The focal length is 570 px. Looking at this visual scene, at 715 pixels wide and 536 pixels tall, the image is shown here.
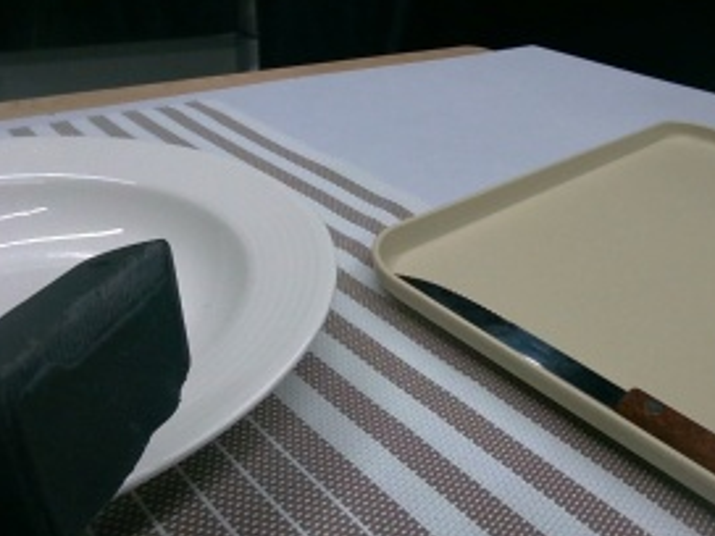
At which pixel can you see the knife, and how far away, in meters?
(658, 413), 0.177 meters

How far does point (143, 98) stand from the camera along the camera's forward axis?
460 mm

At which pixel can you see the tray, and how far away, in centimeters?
(684, 243), 30.0 centimeters

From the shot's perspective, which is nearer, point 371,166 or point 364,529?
point 364,529

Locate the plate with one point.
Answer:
(64,258)

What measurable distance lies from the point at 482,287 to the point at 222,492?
5.51 inches

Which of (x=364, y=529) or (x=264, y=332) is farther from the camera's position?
(x=264, y=332)

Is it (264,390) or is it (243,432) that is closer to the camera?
(264,390)

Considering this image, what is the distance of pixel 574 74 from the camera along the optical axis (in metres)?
0.651

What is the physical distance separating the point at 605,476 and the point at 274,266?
0.130 m

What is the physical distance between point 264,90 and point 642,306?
1.159 ft

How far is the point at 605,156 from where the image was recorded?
38.9cm

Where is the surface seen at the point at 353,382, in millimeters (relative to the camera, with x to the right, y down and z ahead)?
(-1, 40, 199)

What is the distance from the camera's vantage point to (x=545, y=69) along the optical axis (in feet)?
2.182

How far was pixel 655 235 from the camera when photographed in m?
0.306

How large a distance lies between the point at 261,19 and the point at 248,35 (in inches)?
3.21

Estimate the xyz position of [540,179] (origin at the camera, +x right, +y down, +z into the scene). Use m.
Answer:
(0.112, -0.054, 0.338)

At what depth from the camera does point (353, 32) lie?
2.094 metres

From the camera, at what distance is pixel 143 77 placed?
180.4 cm

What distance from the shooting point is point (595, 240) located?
29.5cm
